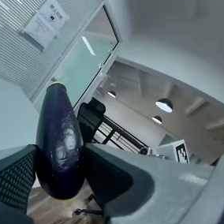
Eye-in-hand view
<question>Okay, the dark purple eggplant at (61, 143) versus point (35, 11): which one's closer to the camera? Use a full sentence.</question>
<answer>When the dark purple eggplant at (61, 143) and point (35, 11) are compared by distance to the camera, the closer is the dark purple eggplant at (61, 143).</answer>
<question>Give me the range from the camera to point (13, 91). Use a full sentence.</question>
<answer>Point (13, 91) lies at roughly 75.8 cm from the camera.</answer>
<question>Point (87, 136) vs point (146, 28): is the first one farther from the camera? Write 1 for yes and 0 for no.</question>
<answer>0</answer>
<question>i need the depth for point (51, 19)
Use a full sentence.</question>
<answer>Along the camera's viewing axis, point (51, 19) is 86.5 cm out.</answer>
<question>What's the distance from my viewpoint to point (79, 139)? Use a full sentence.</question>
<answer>Point (79, 139) is at a depth of 11.5 cm.</answer>
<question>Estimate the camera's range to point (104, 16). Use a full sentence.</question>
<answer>In camera coordinates, point (104, 16) has a depth of 158.6 cm.</answer>
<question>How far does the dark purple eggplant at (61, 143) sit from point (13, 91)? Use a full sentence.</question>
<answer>The estimated distance from the dark purple eggplant at (61, 143) to point (13, 91) is 102.3 cm.</answer>
